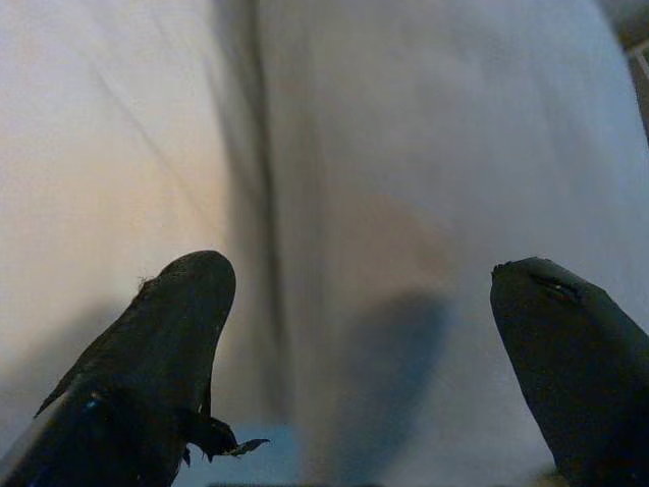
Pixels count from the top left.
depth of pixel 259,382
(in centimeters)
The depth is 16 centimeters.
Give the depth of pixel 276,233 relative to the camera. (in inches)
Looks like 8 inches.
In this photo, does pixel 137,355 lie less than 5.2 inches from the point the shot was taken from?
Yes
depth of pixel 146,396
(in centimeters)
Somewhere near 6 centimeters.
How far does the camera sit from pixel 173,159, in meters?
Maybe 0.18 meters.
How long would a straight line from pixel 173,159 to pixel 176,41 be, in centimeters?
I'd say 7 centimeters.
